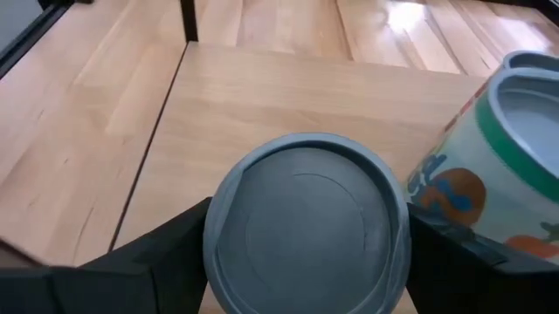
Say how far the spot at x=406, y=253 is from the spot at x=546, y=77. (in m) Roughly 0.086 metres.
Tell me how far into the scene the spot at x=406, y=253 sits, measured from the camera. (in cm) Maybe 8.5 centimetres.
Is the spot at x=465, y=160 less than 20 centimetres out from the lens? Yes
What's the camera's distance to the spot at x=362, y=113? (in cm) The camera is 20.8 centimetres from the spot at x=362, y=113.
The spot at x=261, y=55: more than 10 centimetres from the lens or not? Yes
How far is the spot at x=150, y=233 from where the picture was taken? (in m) The spot at x=150, y=233 sits about 0.074 metres away.
